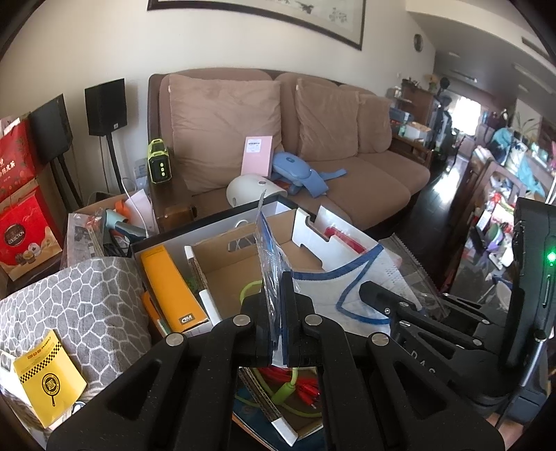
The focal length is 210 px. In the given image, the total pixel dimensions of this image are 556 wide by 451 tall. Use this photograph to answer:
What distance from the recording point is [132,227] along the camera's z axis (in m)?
0.579

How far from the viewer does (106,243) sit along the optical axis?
523 millimetres

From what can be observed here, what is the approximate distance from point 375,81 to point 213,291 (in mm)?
2376

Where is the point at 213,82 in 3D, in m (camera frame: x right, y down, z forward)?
(-0.277, -0.627, 0.777)

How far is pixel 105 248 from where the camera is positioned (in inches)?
20.00

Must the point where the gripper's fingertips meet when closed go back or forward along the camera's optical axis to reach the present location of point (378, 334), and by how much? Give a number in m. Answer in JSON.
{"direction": "back", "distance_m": 0.062}

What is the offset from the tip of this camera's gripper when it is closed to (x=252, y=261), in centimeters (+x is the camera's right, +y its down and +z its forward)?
(-3.6, 2.3, 19.4)

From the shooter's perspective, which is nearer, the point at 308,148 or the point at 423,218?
the point at 308,148

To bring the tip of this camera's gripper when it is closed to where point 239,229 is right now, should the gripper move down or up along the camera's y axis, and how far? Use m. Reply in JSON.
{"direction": "up", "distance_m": 0.026}

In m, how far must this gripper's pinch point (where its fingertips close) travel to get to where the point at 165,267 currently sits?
0.171

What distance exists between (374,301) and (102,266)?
40.0 centimetres

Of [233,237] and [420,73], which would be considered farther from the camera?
[420,73]

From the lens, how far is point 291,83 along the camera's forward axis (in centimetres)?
100.9

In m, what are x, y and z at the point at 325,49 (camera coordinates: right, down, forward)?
(0.365, -1.302, 1.185)

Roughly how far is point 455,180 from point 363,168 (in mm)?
3282

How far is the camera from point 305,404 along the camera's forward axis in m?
0.155

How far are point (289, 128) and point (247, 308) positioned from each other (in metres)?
1.149

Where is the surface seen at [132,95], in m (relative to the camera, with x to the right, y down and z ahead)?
(-0.701, -0.624, 0.735)

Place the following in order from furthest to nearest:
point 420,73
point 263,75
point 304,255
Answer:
point 420,73, point 263,75, point 304,255

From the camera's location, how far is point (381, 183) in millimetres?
1084

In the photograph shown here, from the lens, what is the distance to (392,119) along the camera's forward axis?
193.9cm

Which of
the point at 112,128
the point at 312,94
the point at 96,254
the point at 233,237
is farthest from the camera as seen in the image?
the point at 312,94

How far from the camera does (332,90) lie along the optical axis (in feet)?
3.763

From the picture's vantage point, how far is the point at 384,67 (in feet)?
5.417

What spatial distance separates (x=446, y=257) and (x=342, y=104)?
1.467m

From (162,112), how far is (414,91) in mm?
2813
